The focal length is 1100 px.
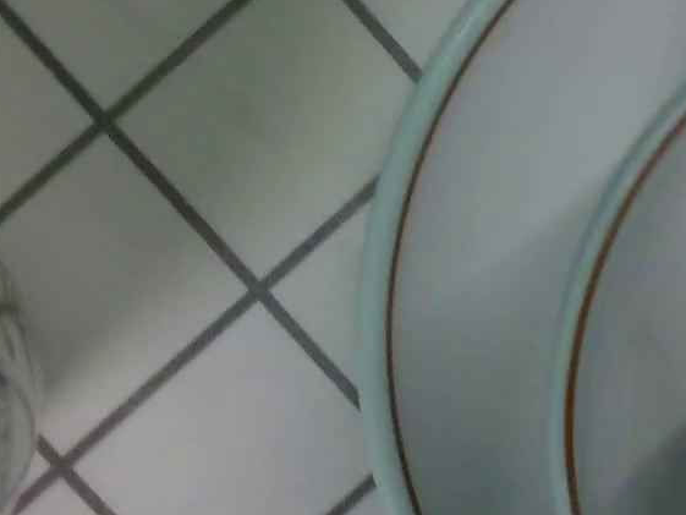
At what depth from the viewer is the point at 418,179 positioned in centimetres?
18.1

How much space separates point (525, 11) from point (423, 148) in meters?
0.028

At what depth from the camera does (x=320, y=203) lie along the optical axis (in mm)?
198

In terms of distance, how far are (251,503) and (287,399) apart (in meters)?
0.020

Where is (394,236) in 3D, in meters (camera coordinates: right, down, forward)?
(0.008, -0.003, 0.181)

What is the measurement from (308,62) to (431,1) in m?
0.024

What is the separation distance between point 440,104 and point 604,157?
0.031m

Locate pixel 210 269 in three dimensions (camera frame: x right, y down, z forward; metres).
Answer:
(-0.023, 0.002, 0.200)

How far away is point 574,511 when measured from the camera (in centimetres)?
18.8

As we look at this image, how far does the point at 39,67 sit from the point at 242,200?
0.134ft

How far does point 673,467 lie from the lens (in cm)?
19.2

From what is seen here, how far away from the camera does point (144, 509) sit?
201 mm

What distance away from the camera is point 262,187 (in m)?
0.199

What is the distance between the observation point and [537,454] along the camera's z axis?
187 mm

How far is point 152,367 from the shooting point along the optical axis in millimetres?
200

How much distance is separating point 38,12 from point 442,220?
7.9cm

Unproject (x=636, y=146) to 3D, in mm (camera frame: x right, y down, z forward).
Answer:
(51, -20, 188)

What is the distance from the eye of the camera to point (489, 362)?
185 millimetres
